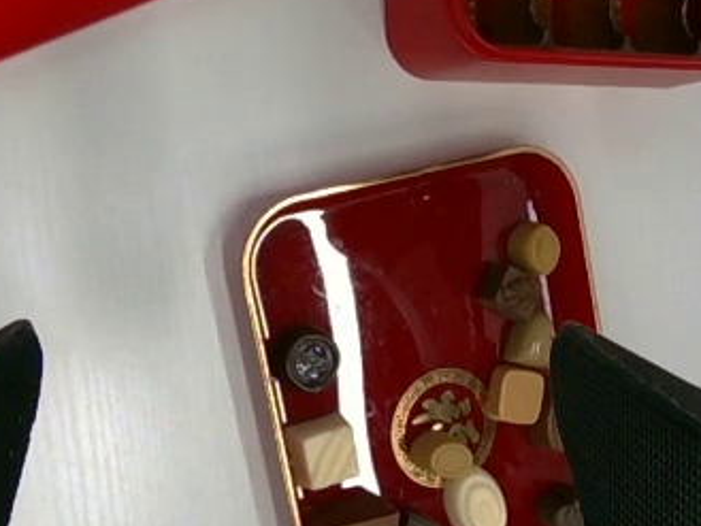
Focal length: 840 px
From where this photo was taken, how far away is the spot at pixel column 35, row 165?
311 millimeters
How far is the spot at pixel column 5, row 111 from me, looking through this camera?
306 millimeters
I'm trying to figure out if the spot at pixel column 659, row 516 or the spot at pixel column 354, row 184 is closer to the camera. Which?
the spot at pixel column 659, row 516
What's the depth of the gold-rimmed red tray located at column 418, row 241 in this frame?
378 millimeters
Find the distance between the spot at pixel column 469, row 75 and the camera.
370 millimeters
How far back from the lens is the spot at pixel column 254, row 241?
334 millimeters
